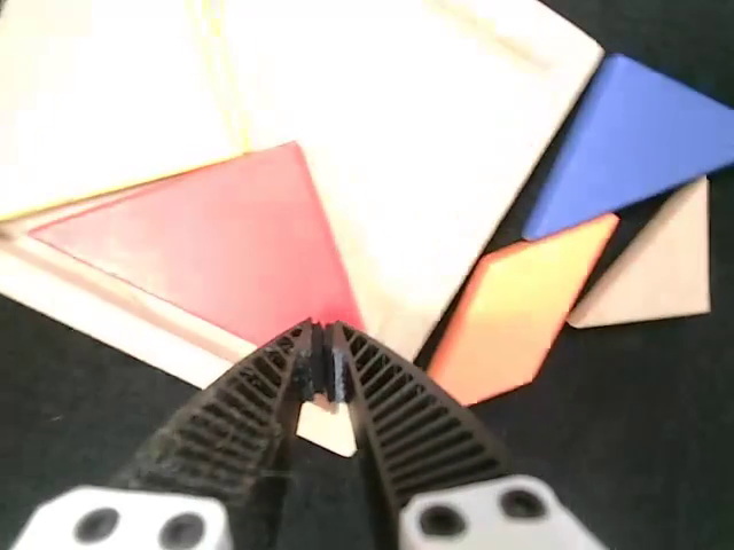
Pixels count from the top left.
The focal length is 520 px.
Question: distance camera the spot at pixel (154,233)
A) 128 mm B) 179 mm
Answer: A

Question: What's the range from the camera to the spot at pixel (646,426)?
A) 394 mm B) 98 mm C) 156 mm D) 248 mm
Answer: C

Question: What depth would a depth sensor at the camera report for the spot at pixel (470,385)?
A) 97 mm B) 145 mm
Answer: B

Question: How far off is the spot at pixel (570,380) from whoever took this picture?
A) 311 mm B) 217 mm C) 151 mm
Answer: C

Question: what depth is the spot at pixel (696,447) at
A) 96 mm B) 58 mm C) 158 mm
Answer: C

